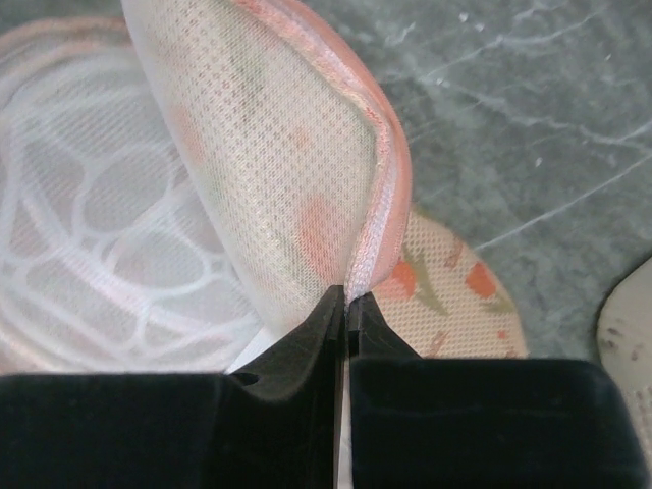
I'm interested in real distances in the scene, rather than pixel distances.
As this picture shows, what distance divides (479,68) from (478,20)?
0.96 inches

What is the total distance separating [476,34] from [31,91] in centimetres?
21.4

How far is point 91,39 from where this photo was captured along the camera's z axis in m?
0.196

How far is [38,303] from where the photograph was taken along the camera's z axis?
214mm

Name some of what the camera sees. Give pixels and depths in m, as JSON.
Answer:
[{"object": "laundry bag", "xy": [265, 173], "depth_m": 0.149}]

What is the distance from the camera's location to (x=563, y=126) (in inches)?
9.89

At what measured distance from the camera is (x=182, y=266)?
0.219 meters

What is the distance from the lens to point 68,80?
20.0cm

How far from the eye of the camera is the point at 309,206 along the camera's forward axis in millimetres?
149

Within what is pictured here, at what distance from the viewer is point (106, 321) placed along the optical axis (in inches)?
8.60

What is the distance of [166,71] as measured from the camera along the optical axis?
0.154 meters

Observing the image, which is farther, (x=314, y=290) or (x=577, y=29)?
(x=577, y=29)

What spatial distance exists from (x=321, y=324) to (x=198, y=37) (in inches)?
4.04

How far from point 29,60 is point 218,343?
0.147 m

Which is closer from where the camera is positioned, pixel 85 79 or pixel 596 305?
pixel 85 79

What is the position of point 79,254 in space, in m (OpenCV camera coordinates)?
(-0.112, 0.004, 0.214)

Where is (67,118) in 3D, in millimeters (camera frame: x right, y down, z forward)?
(-113, -55, 204)

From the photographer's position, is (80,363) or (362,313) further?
(80,363)
